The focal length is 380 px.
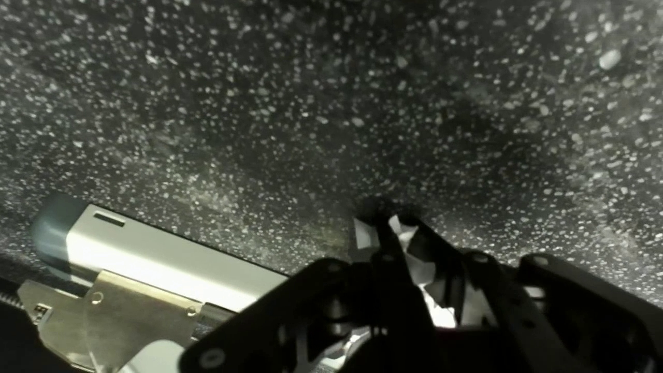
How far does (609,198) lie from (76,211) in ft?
0.792

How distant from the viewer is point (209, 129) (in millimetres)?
144

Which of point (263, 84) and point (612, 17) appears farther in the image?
point (263, 84)

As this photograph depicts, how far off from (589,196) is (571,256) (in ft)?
0.139

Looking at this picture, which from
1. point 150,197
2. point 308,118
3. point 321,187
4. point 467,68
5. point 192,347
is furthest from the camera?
point 150,197

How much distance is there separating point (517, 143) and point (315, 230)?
3.91 inches

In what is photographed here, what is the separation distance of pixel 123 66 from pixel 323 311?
0.105 meters

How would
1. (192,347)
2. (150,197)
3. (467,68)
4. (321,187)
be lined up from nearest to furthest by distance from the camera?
1. (192,347)
2. (467,68)
3. (321,187)
4. (150,197)

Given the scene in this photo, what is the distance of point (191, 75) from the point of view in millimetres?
126

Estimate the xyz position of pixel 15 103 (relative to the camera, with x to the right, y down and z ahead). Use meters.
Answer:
(-0.127, -0.034, 0.152)

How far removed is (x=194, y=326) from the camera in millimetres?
221

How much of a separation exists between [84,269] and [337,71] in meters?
0.196

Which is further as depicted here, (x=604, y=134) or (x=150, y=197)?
(x=150, y=197)

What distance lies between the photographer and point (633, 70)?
0.101 metres

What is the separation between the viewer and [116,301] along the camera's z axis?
20.7cm

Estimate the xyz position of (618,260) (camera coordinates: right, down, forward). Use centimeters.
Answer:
(12.4, 3.1, 16.5)

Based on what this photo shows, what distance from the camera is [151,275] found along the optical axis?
0.696ft

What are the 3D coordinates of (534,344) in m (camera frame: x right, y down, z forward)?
(0.042, 0.033, 0.080)

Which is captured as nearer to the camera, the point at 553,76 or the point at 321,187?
the point at 553,76

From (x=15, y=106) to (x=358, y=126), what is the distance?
0.138m

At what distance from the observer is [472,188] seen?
14.6 cm

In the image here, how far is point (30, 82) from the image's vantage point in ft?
0.463

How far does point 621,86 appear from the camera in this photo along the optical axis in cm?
10.5
